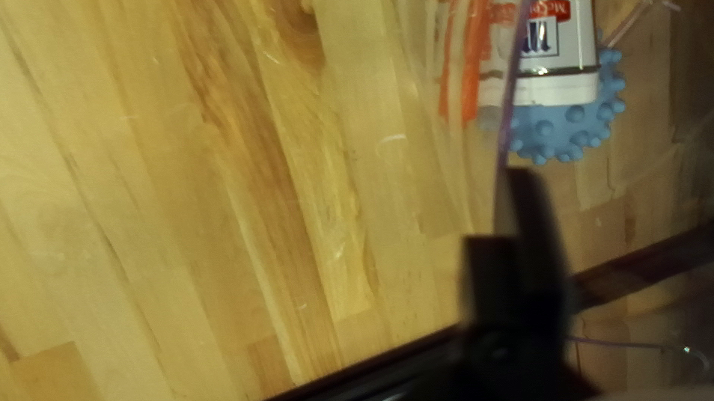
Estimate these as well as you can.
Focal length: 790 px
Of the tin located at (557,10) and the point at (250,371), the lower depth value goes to the tin located at (557,10).
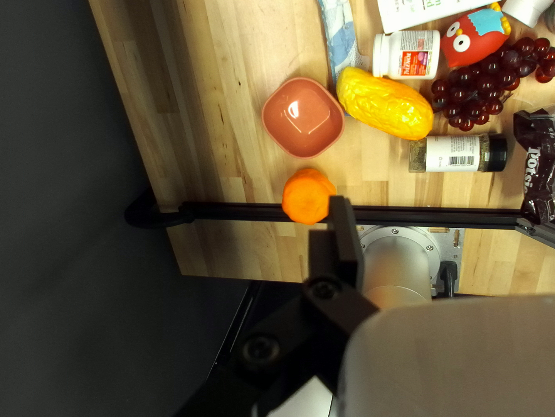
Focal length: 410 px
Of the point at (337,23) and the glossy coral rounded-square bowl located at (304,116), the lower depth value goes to the point at (337,23).
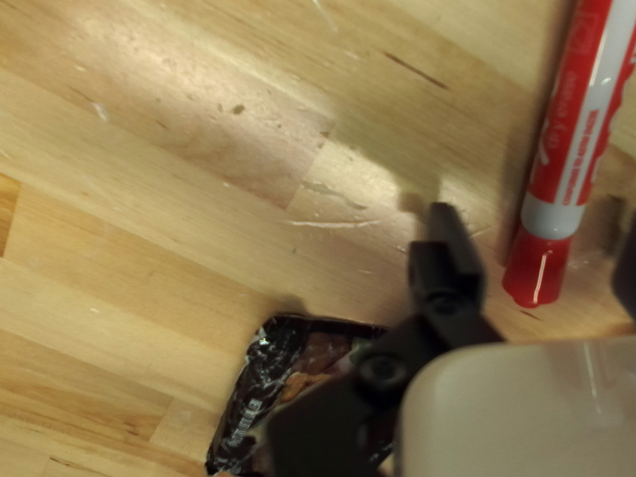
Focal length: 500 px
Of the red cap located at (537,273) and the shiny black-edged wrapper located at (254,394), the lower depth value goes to the red cap.
